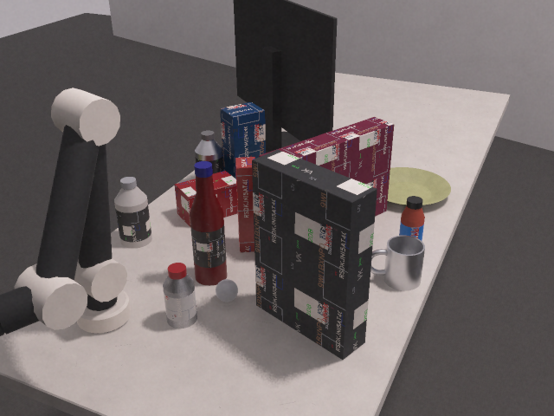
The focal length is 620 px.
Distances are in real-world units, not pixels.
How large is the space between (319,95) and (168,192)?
42.0 cm

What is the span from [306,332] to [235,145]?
0.54 metres

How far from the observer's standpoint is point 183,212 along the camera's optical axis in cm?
134.3

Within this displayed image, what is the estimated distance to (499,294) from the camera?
2387mm

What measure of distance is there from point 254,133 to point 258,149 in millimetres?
42

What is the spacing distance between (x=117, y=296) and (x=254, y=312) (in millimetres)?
235

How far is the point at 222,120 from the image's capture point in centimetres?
141.8

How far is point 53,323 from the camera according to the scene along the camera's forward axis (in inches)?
32.91

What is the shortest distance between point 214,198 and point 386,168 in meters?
0.42

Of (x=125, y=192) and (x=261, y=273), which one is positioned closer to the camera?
(x=261, y=273)

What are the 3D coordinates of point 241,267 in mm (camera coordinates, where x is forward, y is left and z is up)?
(1196, 67, -114)

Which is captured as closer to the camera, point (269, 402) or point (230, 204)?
point (269, 402)

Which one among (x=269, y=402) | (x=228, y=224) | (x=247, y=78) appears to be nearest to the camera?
(x=269, y=402)

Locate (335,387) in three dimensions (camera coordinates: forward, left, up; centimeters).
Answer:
(92.1, -8.7, -26.6)

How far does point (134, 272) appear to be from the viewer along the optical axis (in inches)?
46.62

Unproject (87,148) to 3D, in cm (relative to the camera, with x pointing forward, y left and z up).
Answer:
(88.4, 26.9, 8.4)

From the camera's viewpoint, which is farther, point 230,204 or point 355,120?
point 355,120

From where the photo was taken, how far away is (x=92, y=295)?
3.242 feet

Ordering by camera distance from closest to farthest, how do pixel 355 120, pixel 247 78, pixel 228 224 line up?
pixel 228 224 → pixel 247 78 → pixel 355 120

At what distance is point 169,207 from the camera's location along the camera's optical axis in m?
1.41

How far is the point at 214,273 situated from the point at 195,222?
109 millimetres

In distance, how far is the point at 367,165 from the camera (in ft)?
4.19

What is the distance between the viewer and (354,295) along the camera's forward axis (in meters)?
0.93
